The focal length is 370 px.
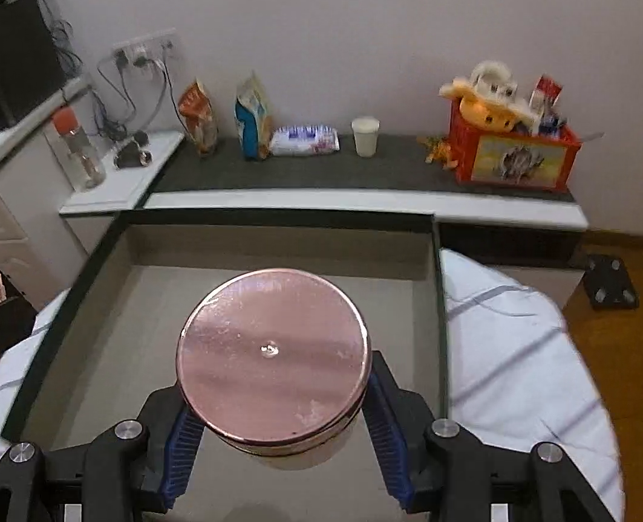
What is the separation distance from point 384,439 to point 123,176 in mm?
1113

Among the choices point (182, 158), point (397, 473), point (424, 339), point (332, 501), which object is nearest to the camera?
point (397, 473)

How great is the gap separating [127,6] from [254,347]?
1190 mm

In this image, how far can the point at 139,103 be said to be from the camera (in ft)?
3.450

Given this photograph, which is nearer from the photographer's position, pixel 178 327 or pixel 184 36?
pixel 178 327

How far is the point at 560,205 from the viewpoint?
83.0 centimetres

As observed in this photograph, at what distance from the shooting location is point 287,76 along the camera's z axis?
97.9 cm

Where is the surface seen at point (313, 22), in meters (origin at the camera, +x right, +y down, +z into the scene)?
(-0.006, -0.638, 0.853)

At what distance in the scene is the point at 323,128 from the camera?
1.067 m

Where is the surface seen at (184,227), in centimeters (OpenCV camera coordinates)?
(-12.1, -3.0, 31.5)

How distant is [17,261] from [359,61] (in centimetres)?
118.6

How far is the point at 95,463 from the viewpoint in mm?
58

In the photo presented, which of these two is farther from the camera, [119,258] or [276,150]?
[276,150]

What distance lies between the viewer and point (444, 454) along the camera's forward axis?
6.9 cm

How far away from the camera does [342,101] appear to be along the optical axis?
102.4 cm

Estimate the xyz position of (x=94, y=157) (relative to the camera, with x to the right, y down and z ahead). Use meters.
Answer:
(-0.673, -0.316, 0.942)

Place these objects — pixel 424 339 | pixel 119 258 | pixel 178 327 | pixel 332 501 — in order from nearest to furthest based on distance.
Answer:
pixel 332 501 < pixel 424 339 < pixel 178 327 < pixel 119 258

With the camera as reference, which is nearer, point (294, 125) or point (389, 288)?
point (389, 288)

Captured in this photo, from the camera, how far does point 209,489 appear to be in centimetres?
19.9

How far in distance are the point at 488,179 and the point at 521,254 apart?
0.212 m

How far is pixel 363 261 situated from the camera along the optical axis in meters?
0.311

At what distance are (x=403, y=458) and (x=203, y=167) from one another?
107.0 centimetres

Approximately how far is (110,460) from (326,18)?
104.2 centimetres
